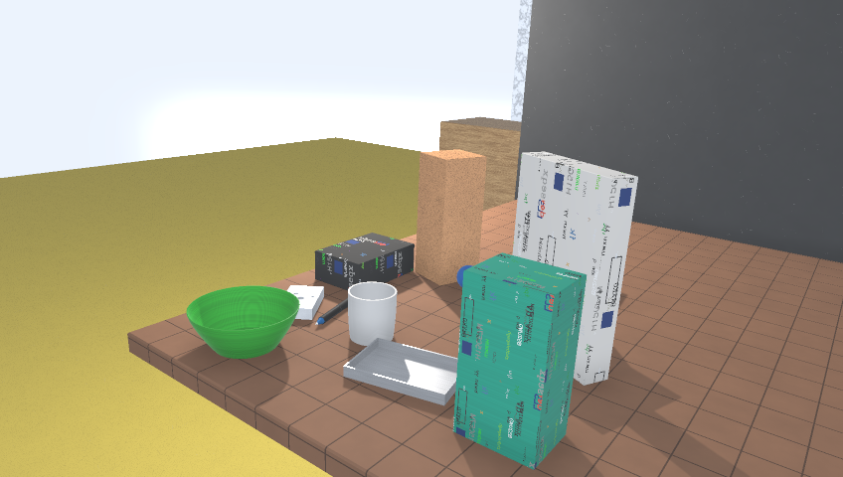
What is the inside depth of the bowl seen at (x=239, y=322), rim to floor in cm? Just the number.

4.8

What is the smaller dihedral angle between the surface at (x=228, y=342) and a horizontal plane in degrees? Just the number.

62

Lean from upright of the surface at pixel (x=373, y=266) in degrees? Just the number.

0

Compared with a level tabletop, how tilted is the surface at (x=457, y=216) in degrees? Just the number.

90

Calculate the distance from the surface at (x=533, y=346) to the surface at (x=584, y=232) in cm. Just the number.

19.8

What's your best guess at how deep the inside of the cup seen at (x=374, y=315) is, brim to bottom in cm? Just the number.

5.7

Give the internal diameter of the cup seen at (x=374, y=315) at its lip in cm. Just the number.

5.9

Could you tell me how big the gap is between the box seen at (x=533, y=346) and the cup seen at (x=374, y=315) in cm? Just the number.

17.2

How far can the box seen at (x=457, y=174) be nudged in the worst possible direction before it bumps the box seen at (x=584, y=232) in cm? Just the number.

17.1

